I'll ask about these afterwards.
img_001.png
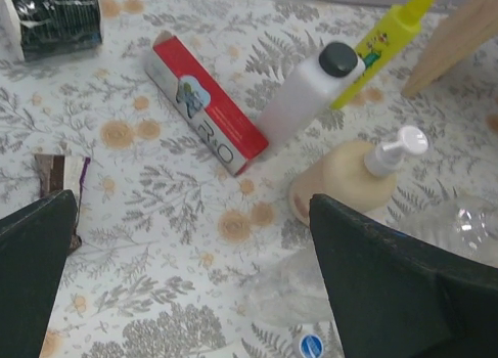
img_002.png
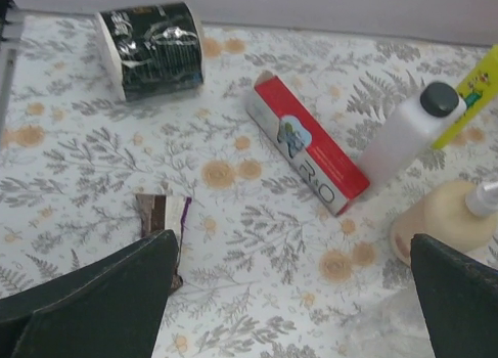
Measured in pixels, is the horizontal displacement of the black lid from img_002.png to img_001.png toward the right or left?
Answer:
Left
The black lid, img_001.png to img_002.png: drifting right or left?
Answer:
Right
